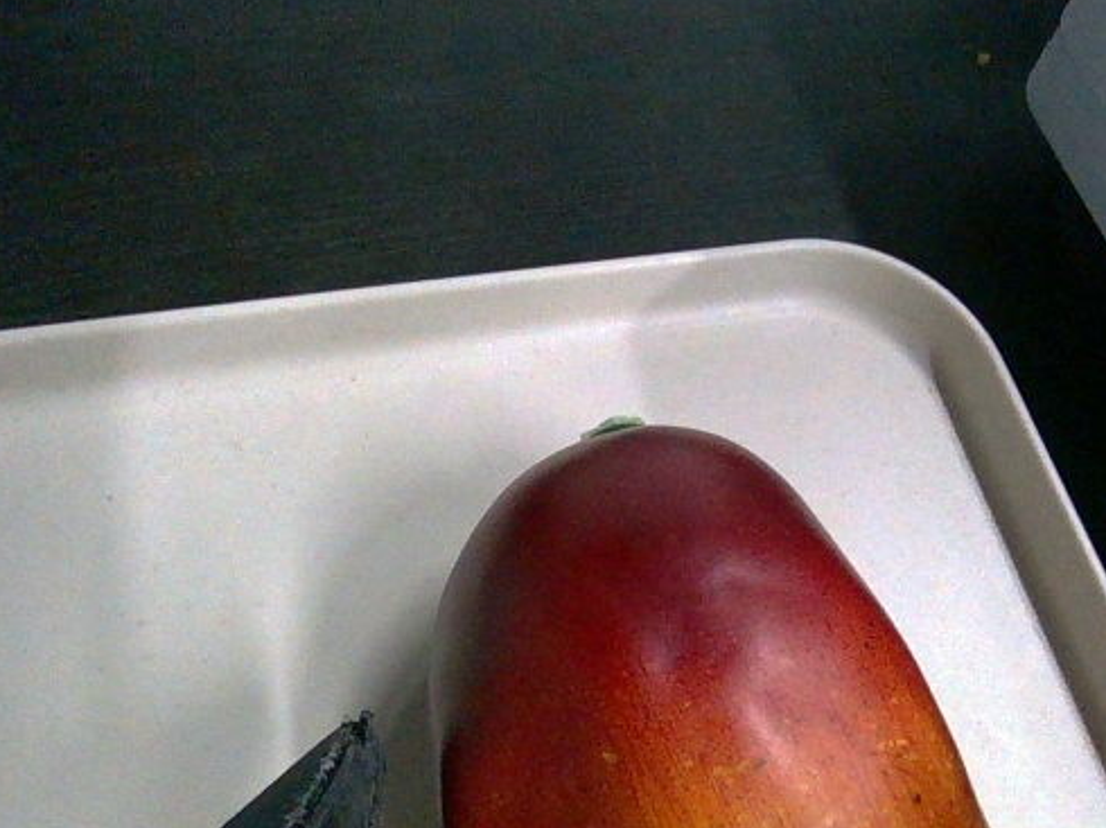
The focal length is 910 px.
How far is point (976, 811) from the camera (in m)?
0.096
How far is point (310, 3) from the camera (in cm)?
20.9
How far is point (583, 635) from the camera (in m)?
0.095
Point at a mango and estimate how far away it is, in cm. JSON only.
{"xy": [709, 732], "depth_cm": 8.9}
